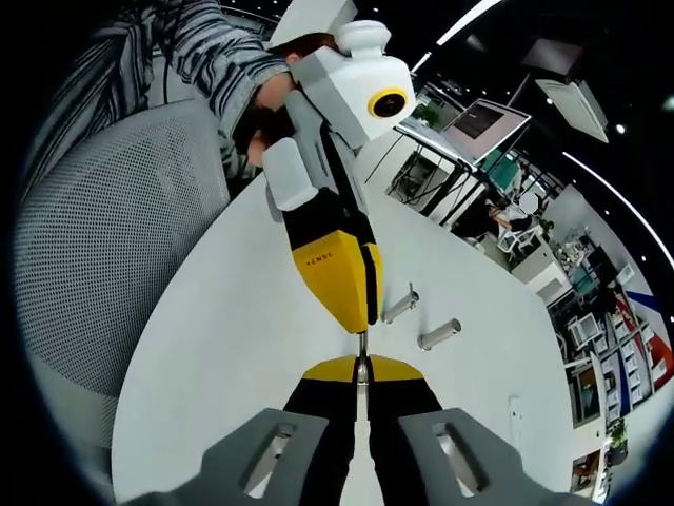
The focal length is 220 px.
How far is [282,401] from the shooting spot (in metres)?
0.170

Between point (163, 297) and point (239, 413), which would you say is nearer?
point (239, 413)

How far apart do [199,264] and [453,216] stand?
2.268m

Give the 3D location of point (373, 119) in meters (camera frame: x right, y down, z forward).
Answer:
(0.015, -0.094, 0.131)

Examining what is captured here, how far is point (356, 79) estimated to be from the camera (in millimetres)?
95

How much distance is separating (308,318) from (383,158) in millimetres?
1988

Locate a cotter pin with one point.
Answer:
[362,346]

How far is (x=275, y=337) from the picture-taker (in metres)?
0.208

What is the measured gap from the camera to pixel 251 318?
8.18 inches

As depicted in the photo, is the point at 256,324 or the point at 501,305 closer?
the point at 256,324

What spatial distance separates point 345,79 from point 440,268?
40.5 centimetres

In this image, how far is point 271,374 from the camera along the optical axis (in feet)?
0.597

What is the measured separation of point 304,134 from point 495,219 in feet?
8.170

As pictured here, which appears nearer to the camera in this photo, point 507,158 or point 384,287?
point 384,287

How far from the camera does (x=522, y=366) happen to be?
368mm

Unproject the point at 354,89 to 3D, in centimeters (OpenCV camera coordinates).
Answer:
(0.2, -9.7, 10.1)

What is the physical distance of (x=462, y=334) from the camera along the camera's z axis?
1.111ft

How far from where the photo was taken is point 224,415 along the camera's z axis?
0.442 feet
